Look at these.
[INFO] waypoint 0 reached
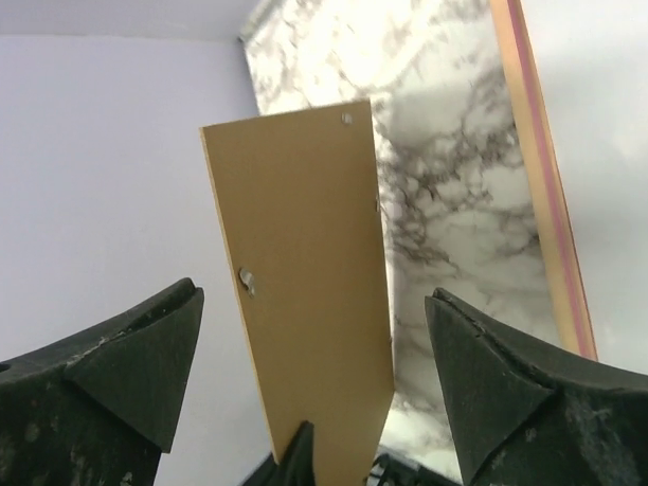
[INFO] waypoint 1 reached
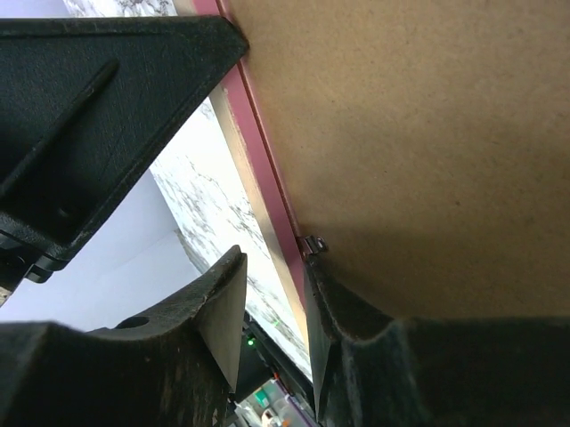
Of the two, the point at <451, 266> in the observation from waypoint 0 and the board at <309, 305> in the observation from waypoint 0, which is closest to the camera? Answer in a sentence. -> Between the board at <309, 305> in the observation from waypoint 0 and the point at <451, 266> in the observation from waypoint 0, the nearer to the camera turns out to be the board at <309, 305> in the observation from waypoint 0.
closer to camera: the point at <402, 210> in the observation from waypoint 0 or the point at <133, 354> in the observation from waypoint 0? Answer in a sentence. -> Between the point at <402, 210> in the observation from waypoint 0 and the point at <133, 354> in the observation from waypoint 0, the one that comes first in depth is the point at <133, 354> in the observation from waypoint 0.
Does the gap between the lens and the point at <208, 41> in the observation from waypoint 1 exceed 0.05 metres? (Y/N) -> Y.
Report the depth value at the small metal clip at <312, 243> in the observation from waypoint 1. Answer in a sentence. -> Looking through the camera, the small metal clip at <312, 243> in the observation from waypoint 1 is about 0.14 metres away.
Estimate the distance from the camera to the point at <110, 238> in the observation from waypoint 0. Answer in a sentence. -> Measured from the camera, the point at <110, 238> in the observation from waypoint 0 is 0.66 metres away.
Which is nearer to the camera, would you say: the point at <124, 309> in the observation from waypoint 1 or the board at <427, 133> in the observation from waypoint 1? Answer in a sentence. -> Between the point at <124, 309> in the observation from waypoint 1 and the board at <427, 133> in the observation from waypoint 1, the one more in the foreground is the board at <427, 133> in the observation from waypoint 1.
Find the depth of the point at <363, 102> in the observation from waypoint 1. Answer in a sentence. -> The distance between the lens and the point at <363, 102> in the observation from waypoint 1 is 0.08 metres.
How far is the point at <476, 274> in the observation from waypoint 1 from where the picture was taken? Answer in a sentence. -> The point at <476, 274> in the observation from waypoint 1 has a depth from the camera of 0.08 metres.
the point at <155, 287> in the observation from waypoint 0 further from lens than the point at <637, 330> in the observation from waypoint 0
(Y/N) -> Y.
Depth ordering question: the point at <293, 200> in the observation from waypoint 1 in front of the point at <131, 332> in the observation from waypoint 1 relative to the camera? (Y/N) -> N.
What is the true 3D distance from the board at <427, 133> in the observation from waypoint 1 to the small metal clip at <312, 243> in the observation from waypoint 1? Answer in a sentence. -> The estimated distance from the small metal clip at <312, 243> in the observation from waypoint 1 to the board at <427, 133> in the observation from waypoint 1 is 0.08 metres.
